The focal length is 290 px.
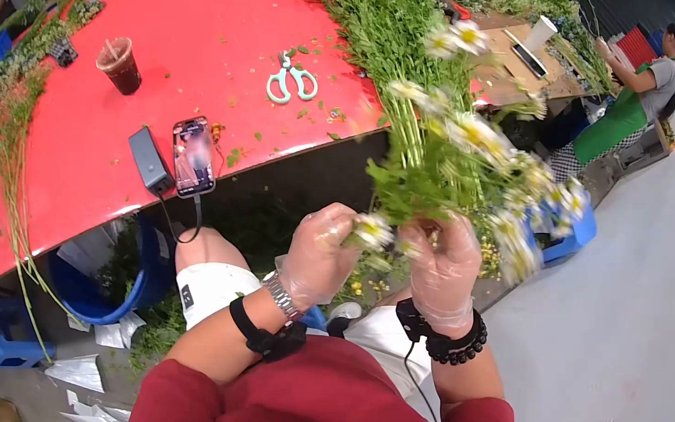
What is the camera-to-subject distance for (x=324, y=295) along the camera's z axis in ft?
1.07

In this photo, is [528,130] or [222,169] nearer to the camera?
[222,169]

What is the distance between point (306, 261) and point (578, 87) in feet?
4.98

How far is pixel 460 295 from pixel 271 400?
0.25 m

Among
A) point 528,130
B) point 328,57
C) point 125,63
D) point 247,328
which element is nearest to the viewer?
point 247,328

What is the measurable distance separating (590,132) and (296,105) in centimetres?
189.9

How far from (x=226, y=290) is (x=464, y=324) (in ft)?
1.51

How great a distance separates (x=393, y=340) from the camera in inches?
23.13

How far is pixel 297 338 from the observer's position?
1.153 feet

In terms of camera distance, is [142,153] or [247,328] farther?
[142,153]

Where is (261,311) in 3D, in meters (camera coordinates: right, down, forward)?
(-0.094, 0.124, 0.327)

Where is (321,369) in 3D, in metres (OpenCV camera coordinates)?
(-0.023, 0.216, 0.344)

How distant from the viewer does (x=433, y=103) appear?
0.56m

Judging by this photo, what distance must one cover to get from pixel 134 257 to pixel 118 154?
0.49 meters

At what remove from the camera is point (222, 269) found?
561mm

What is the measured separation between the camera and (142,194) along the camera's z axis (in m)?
0.46

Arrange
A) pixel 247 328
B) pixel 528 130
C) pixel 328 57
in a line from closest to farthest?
pixel 247 328 < pixel 328 57 < pixel 528 130

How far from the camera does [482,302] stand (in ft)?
4.35

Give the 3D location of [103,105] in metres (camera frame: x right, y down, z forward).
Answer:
(-0.560, -0.246, 0.468)

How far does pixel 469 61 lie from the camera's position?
67.8 centimetres

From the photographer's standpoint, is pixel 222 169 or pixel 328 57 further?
pixel 328 57

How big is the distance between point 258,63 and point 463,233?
56.0cm

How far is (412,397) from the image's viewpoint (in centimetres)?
54.5
